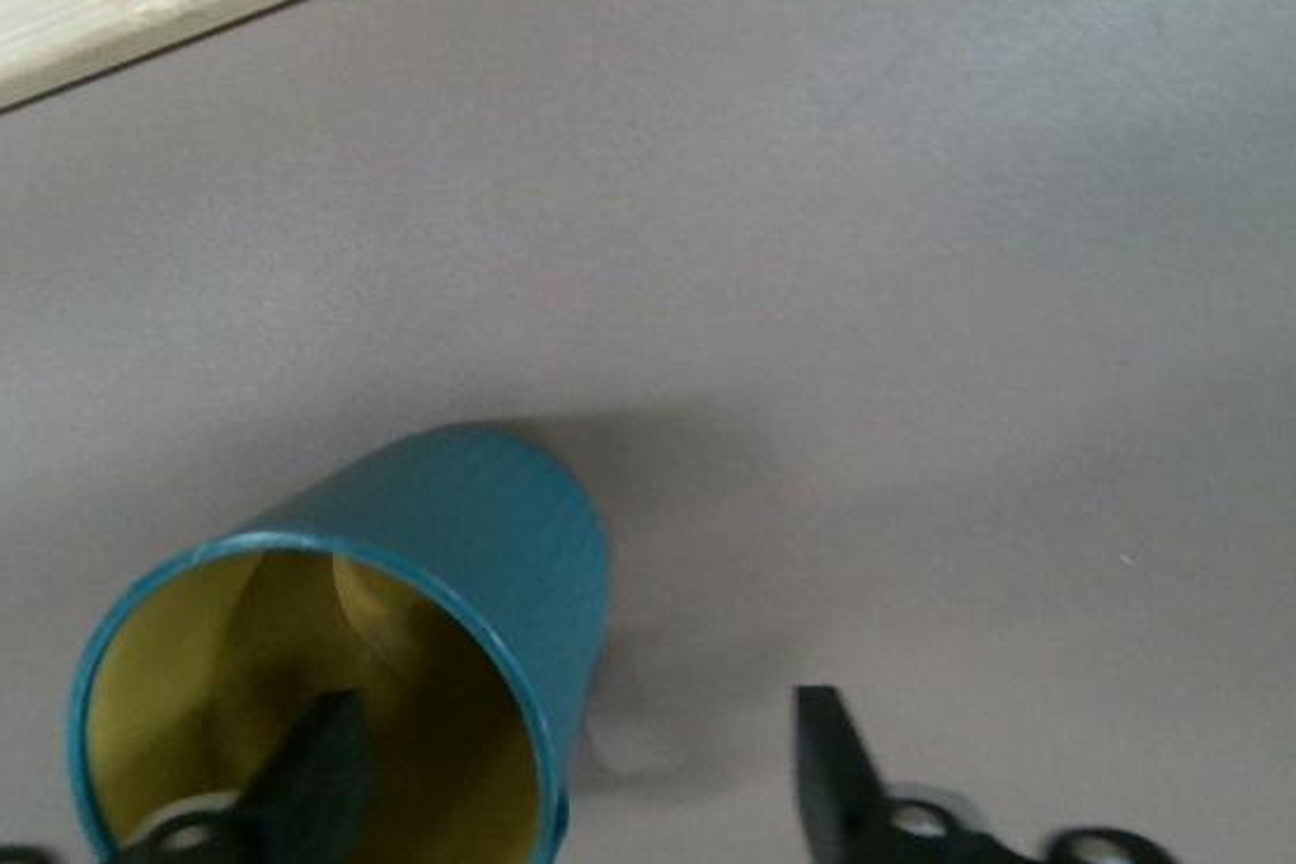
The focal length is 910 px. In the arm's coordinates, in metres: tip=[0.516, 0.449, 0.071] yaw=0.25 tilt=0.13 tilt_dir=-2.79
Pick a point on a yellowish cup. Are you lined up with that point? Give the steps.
Yellowish cup: pixel (481, 528)
Where the gripper would land: (578, 717)
Error right in the image ~ -0.018 m
Error up in the image ~ 0.035 m
Image right, in the arm's axes = (cos(yaw), sin(yaw)) = (cos(0.25), sin(0.25)) = (0.969, 0.247)
Image up, in the arm's axes = (-sin(yaw), cos(yaw)) = (-0.247, 0.969)
Move = error right * image right + error up * image up = -0.018 * (0.969, 0.247) + 0.035 * (-0.247, 0.969) = (-0.026, 0.029) m
Goal = tip + move = (0.516, 0.449) + (-0.026, 0.029) = (0.490, 0.478) m
Distance to move = sqrt((-0.026)**2 + 0.029**2) = 0.039 m
Lined up (within 0.02 m)? 0.039 >= 0.02, so no
